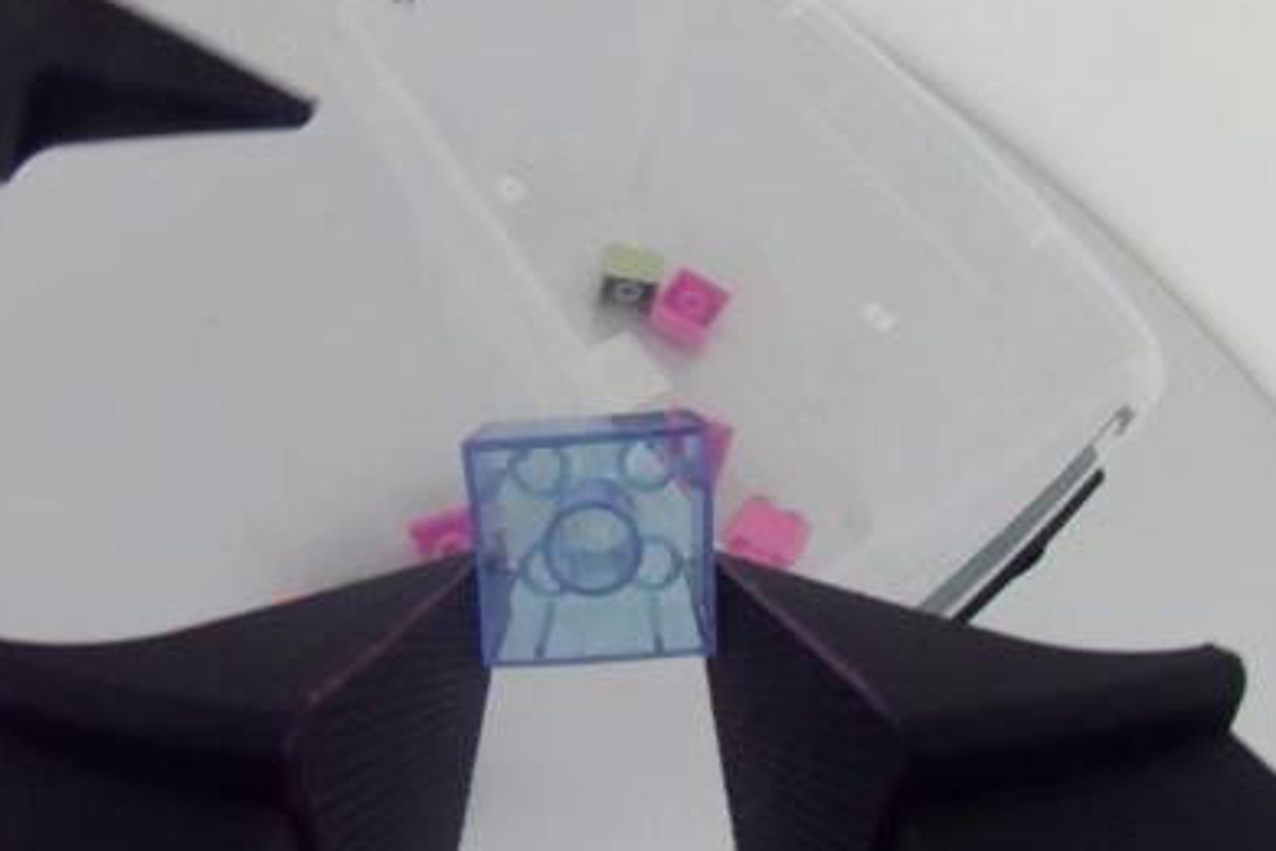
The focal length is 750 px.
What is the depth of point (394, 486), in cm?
33.2
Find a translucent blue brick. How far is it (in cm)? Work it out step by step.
Pixel: (590, 486)
Endpoints: (584, 421), (600, 659)
Apparent size = sqrt((600 - 584)**2 + (659 - 421)**2) = 239 px
Real size ~ 3.2 cm
Distance from the camera = focal length * real size / apparent size = 750 * 3.2 / 239 = 10.0 cm
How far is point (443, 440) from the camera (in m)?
0.347
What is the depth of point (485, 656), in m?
0.094
